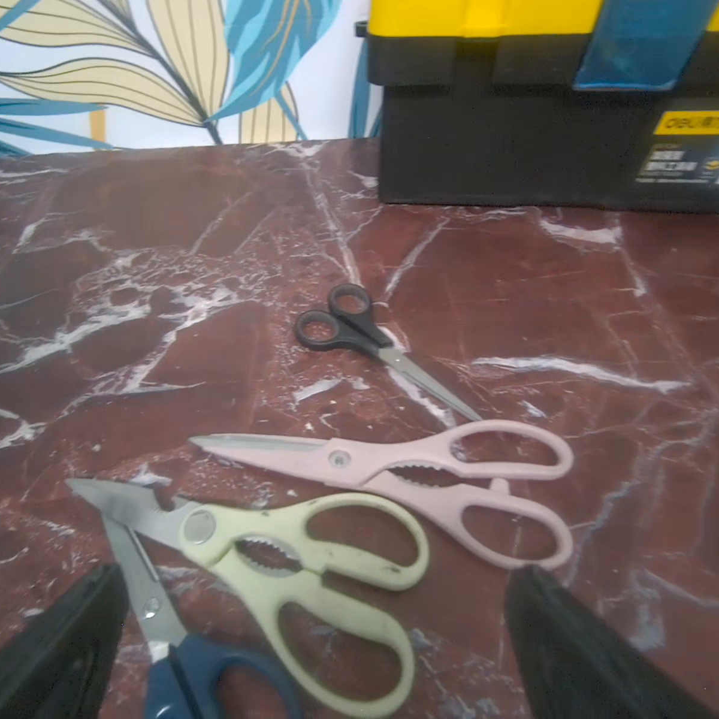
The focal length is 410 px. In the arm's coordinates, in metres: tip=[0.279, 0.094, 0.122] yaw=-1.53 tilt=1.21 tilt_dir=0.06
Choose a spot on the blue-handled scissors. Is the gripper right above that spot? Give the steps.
Blue-handled scissors: pixel (188, 660)
Spot straight below the gripper: (328, 664)
Error right in the image ≈ -0.060 m
Error up in the image ≈ 0.000 m
Image right, in the arm's axes = (cos(yaw), sin(yaw)) = (cos(-1.53), sin(-1.53)) = (0.041, -0.999)
Image up, in the arm's axes = (-sin(yaw), cos(yaw)) = (0.999, 0.041)
Move = error right · image right + error up · image up = -0.060 · (0.041, -0.999) + 0.000 · (0.999, 0.041) = (-0.002, 0.060) m
Target = tip + move = (0.279, 0.094) + (-0.002, 0.060) = (0.277, 0.154) m
Length of the move = √((-0.002)² + 0.060²) = 0.060 m
Lined up (within 0.02 m)? 0.060 ≥ 0.02, so no
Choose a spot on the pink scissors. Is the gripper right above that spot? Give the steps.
Pink scissors: pixel (340, 462)
Spot straight below the gripper: (328, 664)
Error right in the image ≈ 0.008 m
Error up in the image ≈ 0.085 m
Image right, in the arm's axes = (cos(yaw), sin(yaw)) = (cos(-1.53), sin(-1.53)) = (0.041, -0.999)
Image up, in the arm's axes = (-sin(yaw), cos(yaw)) = (0.999, 0.041)
Move = error right · image right + error up · image up = 0.008 · (0.041, -0.999) + 0.085 · (0.999, 0.041) = (0.085, -0.005) m
Target = tip + move = (0.279, 0.094) + (0.085, -0.005) = (0.364, 0.089) m
Length of the move = √(0.085² + (-0.005)²) = 0.085 m
Lined up (within 0.02 m)? 0.085 ≥ 0.02, so no
